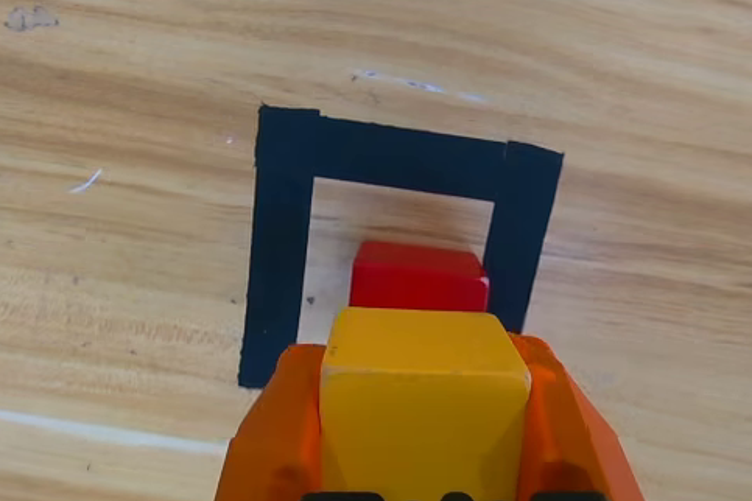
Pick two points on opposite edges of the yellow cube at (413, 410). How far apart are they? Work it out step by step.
True size: about 3.8 cm
Endpoints: (319, 407), (523, 415)
Size in pixels = sqrt((523 - 319)^2 + (415 - 407)^2) = 204 px
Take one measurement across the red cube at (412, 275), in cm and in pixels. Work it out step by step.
True size: about 3.9 cm
Endpoints: (353, 273), (488, 279)
Size in pixels = sqrt((488 - 353)^2 + (279 - 273)^2) = 135 px
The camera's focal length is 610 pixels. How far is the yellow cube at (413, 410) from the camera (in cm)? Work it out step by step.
Depth = focal length * true size / size in pixels = 610 * 3.8 / 204 = 11.4 cm
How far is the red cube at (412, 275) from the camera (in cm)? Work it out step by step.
Depth = focal length * true size / size in pixels = 610 * 3.9 / 135 = 17.6 cm
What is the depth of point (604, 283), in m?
0.22
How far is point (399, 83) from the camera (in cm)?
19.8
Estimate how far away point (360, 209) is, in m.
0.21
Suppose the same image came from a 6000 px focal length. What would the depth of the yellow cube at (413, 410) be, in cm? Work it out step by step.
Depth = focal length * true size / size in pixels = 6000 * 3.8 / 204 = 111.8 cm
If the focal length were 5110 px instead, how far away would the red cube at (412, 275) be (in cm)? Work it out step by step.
Depth = focal length * true size / size in pixels = 5110 * 3.9 / 135 = 147.6 cm
